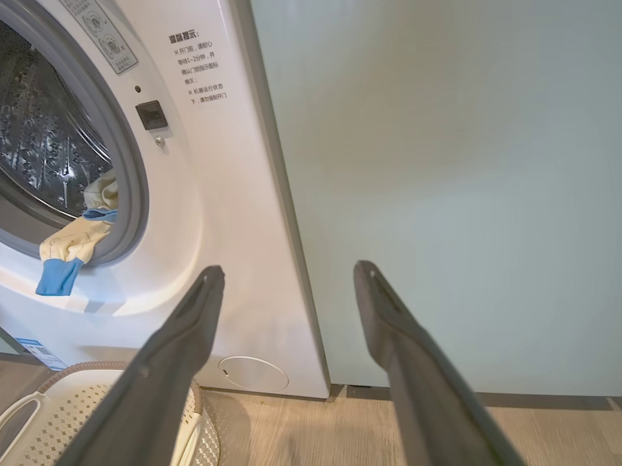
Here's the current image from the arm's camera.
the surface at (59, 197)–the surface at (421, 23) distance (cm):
56.1
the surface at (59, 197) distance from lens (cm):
48.1
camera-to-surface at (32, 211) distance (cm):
44.1
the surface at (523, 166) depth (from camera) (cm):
23.8
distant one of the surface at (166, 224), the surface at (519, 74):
surface at (166, 224)
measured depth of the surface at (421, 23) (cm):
19.1
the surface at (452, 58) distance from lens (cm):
20.1
